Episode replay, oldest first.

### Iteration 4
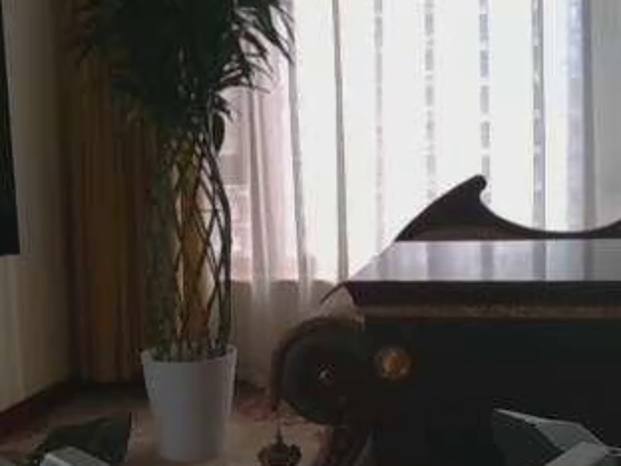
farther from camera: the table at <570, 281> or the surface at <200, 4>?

the surface at <200, 4>

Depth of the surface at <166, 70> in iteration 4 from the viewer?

~8.0 feet


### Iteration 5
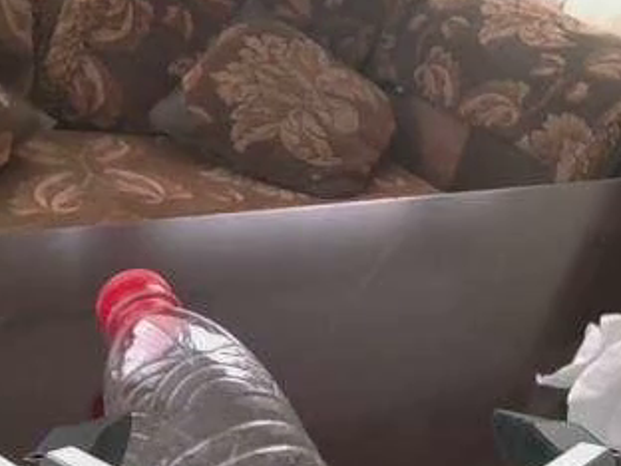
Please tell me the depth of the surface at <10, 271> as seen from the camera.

~1.2 feet


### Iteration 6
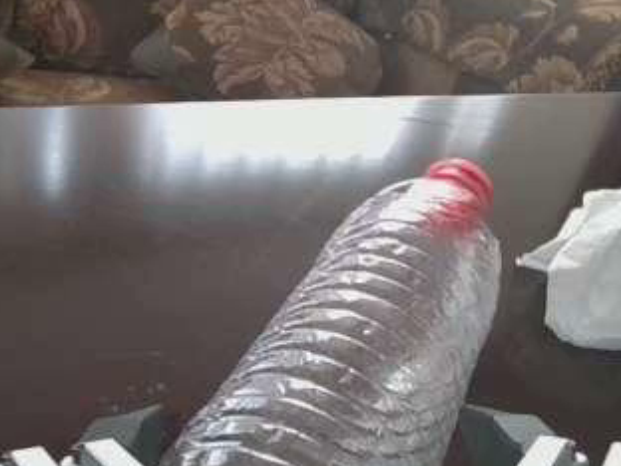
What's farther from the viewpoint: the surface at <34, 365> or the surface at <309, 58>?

the surface at <309, 58>

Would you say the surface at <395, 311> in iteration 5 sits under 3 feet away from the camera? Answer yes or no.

yes

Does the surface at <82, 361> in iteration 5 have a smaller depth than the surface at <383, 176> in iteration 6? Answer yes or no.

yes

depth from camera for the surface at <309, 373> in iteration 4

~5.6 feet

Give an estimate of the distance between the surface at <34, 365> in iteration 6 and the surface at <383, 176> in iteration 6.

~0.7 feet

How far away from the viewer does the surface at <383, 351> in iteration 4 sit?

~3.1 feet

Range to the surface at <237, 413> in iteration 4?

~9.7 feet

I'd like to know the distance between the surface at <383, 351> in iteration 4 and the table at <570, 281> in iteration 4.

~0.7 feet

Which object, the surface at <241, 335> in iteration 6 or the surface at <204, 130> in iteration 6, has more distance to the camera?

the surface at <204, 130> in iteration 6

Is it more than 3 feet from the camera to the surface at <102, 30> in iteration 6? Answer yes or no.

yes

